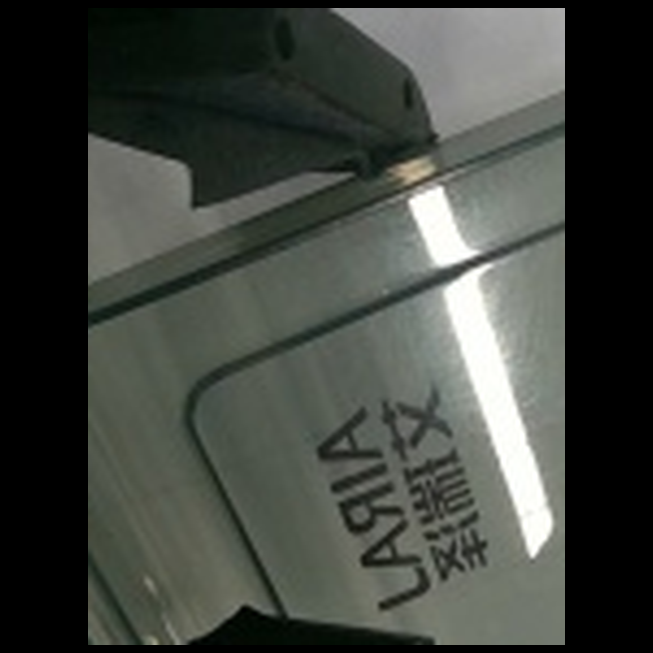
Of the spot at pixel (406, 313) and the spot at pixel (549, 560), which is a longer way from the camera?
the spot at pixel (549, 560)

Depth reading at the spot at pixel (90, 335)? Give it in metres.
0.102 m

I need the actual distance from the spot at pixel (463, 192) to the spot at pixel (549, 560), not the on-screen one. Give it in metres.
0.061 m

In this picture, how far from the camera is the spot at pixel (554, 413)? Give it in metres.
0.115 m

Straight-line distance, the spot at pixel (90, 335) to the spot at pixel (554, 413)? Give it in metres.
0.055 m

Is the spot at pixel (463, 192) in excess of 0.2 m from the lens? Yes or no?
no

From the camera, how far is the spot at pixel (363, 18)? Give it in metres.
0.104 m

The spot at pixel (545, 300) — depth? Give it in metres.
0.105 m

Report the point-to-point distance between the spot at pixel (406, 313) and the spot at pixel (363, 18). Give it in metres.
0.033 m

